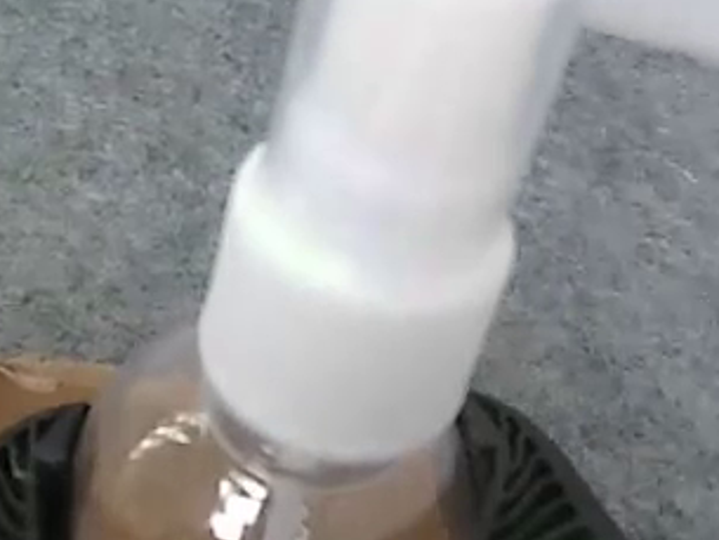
camera depth of point [347, 357]: 0.099 metres
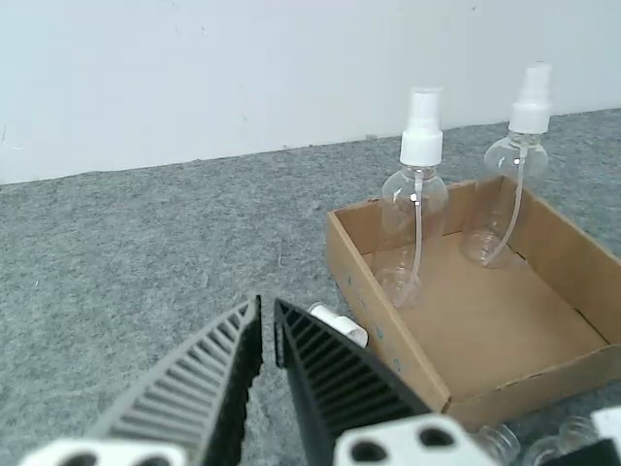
camera depth of point [230, 256]: 0.435 metres
